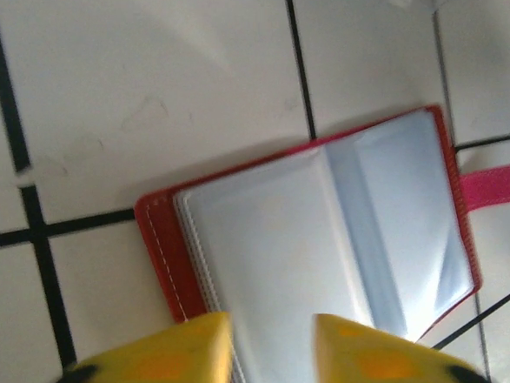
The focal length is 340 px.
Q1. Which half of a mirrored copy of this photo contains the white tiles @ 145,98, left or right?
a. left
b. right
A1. b

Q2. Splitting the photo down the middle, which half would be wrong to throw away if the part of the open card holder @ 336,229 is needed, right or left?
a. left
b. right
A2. b

